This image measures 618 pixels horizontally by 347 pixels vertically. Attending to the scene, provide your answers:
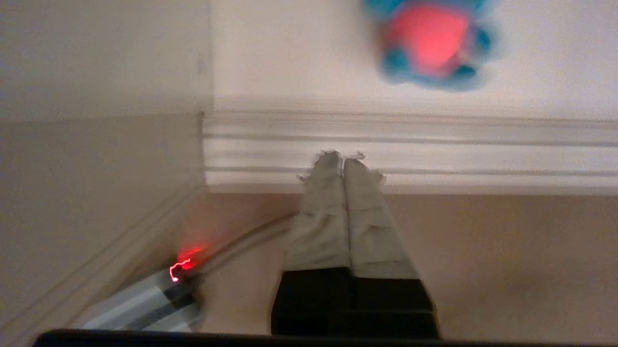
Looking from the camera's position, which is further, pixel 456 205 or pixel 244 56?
pixel 456 205

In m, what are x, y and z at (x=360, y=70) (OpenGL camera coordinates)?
(0.064, 0.136, -0.397)

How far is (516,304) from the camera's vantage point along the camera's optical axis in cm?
57.6

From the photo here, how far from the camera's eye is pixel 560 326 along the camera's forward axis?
592mm

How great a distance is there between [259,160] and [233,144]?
0.131 ft

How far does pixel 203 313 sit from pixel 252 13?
478 mm

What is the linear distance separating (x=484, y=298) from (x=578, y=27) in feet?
1.48

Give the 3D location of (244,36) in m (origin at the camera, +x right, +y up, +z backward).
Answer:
(-0.080, 0.171, -0.377)

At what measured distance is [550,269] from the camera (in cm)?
56.5

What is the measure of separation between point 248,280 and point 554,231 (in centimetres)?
54.4

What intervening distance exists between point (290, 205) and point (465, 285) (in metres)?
0.35

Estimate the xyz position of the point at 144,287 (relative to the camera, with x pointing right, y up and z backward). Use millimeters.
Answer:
(-254, -170, -475)

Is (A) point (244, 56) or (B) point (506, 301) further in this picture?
(B) point (506, 301)

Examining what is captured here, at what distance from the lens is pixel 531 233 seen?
547 mm

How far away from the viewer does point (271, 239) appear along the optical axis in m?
0.52

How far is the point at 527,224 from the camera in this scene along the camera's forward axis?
0.54 metres

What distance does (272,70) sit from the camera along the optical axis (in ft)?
1.28

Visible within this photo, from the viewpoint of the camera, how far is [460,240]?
1.776 feet

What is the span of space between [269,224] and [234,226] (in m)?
0.06

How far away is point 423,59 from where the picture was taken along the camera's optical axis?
34.5 centimetres
